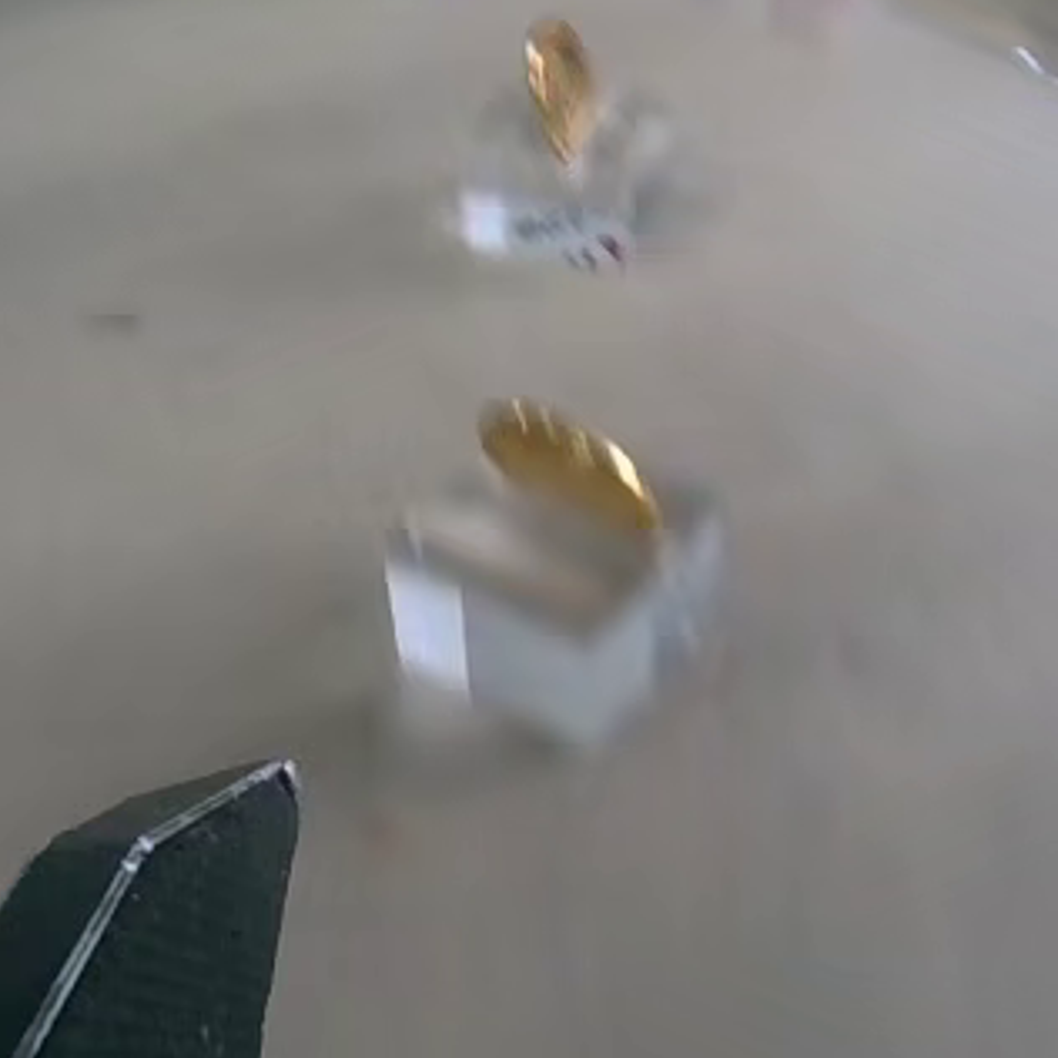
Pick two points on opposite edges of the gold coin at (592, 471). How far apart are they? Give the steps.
True span ≈ 2.7 cm
Edges: (481, 424), (653, 498)
Apparent span = sqrt((653 - 481)^2 + (498 - 424)^2) = 187 px
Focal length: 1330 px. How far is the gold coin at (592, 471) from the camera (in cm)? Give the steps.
Distance from the camera = focal length * true span / apparent span = 1330 * 2.7 / 187 = 19.2 cm
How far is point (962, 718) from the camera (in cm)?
18.4
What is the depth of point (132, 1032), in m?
0.072
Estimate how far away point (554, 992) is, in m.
0.147
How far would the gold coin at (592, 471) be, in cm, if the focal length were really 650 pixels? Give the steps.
Distance from the camera = focal length * true span / apparent span = 650 * 2.7 / 187 = 9.4 cm
